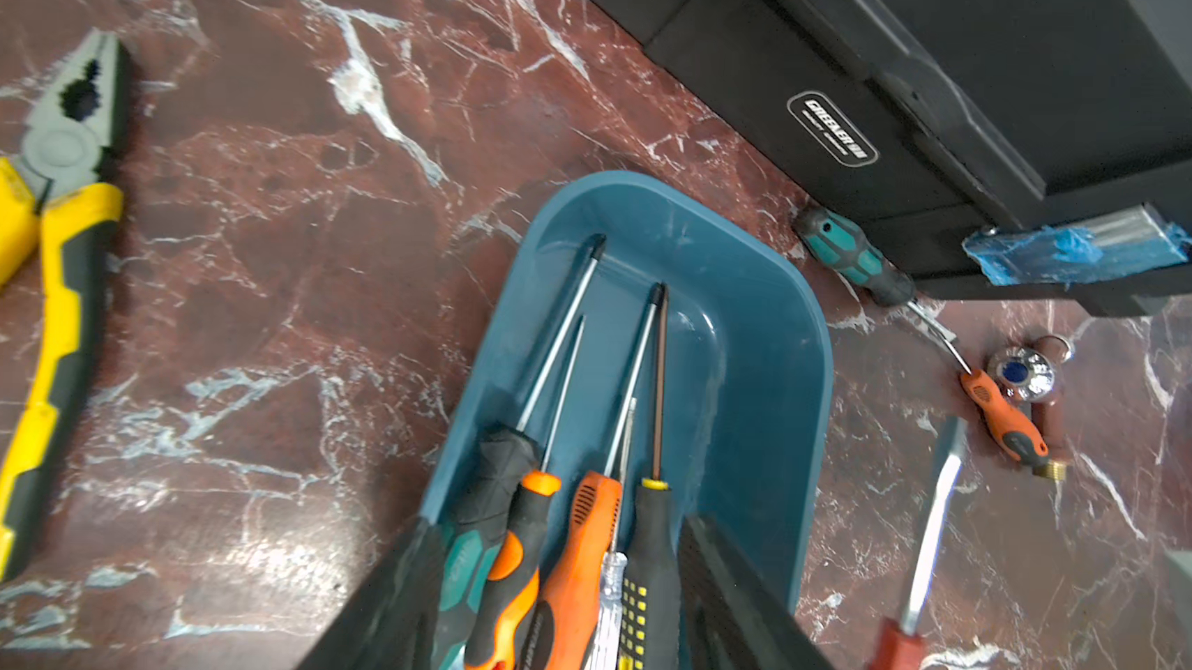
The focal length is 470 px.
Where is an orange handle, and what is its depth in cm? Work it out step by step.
Position in the image: (1014, 429)
Opposite edges: (969, 374), (1040, 465)
Size in the image = √((1040 − 969)² + (465 − 374)²) = 115 px
True size ≈ 8.6 cm
Depth = focal length × true size / size in the image = 470 × 8.6 / 115 = 35.1 cm
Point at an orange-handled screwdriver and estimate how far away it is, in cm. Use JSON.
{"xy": [493, 647], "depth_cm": 18.8}
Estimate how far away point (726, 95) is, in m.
0.279
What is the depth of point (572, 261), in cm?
24.5
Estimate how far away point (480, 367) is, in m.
0.161
